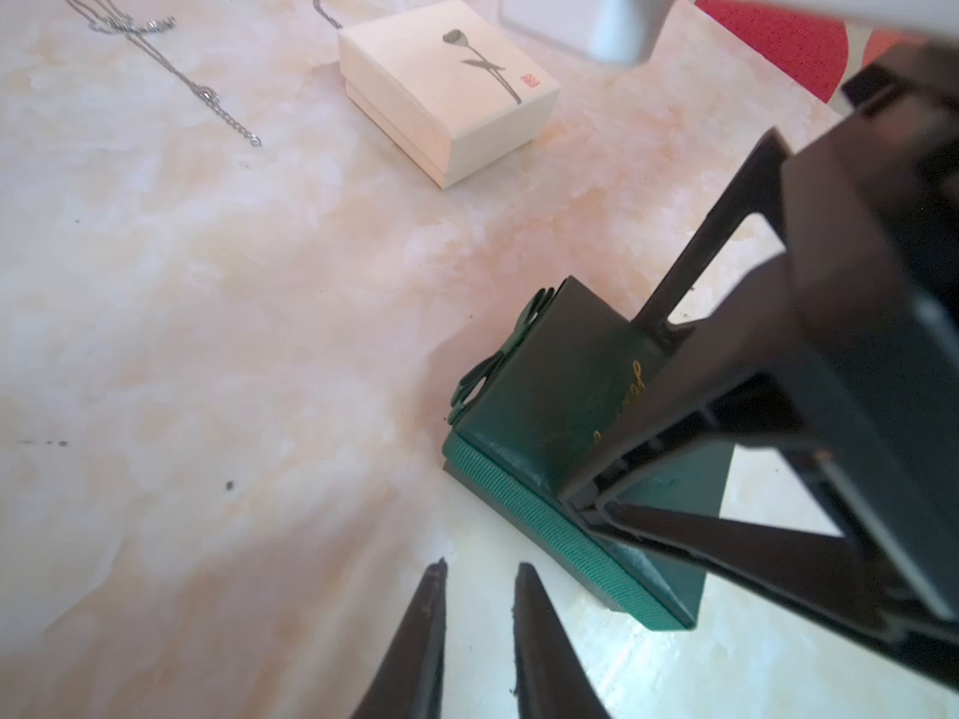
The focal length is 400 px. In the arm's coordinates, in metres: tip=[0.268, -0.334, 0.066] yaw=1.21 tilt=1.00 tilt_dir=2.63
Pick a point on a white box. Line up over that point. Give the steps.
White box: at (451, 94)
Going straight down, the gripper lands at: (448, 582)
Offset right in the picture ≈ -0.013 m
Offset up in the picture ≈ 0.204 m
Picture right, in the arm's axes = (cos(yaw), sin(yaw)) = (cos(1.21), sin(1.21)) = (0.353, 0.936)
Picture up, in the arm's axes = (-sin(yaw), cos(yaw)) = (-0.936, 0.353)
Move = offset right × picture right + offset up × picture up = -0.013 × (0.353, 0.936) + 0.204 × (-0.936, 0.353) = (-0.196, 0.060) m
New position = tip + move = (0.268, -0.334) + (-0.196, 0.060) = (0.072, -0.274) m
Length of the move = √((-0.196)² + 0.060²) = 0.205 m
Already lined up (within 0.02 m)? 0.205 ≥ 0.02, so no
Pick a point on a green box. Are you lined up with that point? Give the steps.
Green box: at (537, 398)
Going straight down, the gripper lands at: (448, 582)
Offset right in the picture ≈ 0.019 m
Offset up in the picture ≈ 0.048 m
Picture right, in the arm's axes = (cos(yaw), sin(yaw)) = (cos(1.21), sin(1.21)) = (0.353, 0.936)
Picture up, in the arm's axes = (-sin(yaw), cos(yaw)) = (-0.936, 0.353)
Move = offset right × picture right + offset up × picture up = 0.019 × (0.353, 0.936) + 0.048 × (-0.936, 0.353) = (-0.038, 0.035) m
New position = tip + move = (0.268, -0.334) + (-0.038, 0.035) = (0.230, -0.299) m
Length of the move = √((-0.038)² + 0.035²) = 0.052 m
Lined up (within 0.02 m)? 0.052 ≥ 0.02, so no
